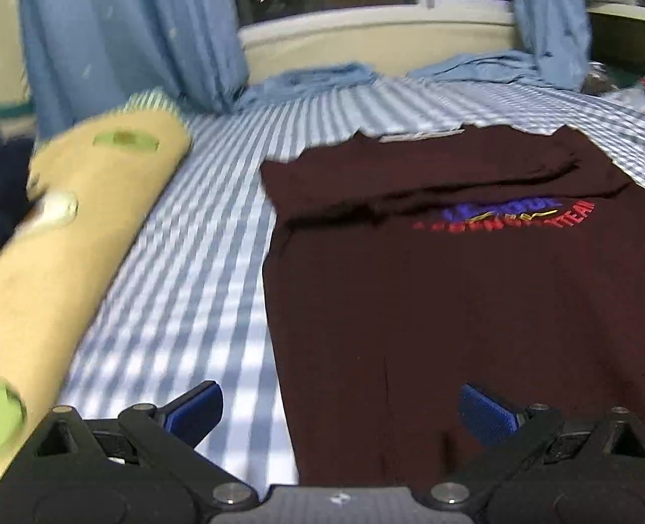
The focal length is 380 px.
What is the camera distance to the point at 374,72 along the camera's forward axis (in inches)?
51.50

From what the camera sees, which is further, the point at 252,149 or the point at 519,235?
the point at 252,149

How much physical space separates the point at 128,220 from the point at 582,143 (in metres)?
0.697

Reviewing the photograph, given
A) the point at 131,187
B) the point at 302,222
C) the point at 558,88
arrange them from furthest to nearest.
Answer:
the point at 558,88
the point at 131,187
the point at 302,222

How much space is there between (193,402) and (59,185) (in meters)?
0.545

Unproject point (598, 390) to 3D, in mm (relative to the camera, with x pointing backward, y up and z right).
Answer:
(-175, -76, 171)

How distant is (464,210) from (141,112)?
2.565ft

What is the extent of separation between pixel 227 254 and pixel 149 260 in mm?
115

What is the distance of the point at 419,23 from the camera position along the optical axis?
4.014ft

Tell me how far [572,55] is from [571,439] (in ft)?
4.725

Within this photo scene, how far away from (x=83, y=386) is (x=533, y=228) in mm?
442

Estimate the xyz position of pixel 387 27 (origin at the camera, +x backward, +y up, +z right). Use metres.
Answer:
(-1.241, 0.927, 0.238)

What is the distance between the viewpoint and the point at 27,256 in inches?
13.19

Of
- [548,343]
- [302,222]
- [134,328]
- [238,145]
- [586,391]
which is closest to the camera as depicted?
[586,391]

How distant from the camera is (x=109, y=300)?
0.369m

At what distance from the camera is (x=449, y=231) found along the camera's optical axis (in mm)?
349

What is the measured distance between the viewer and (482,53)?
1.199m

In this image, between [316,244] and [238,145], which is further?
[238,145]

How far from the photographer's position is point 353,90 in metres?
1.159

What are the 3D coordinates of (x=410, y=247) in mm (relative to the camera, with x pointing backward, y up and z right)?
(-336, 14, 81)

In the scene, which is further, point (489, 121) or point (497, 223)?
point (489, 121)

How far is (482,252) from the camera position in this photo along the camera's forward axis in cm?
30.7

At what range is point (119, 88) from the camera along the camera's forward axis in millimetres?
1246
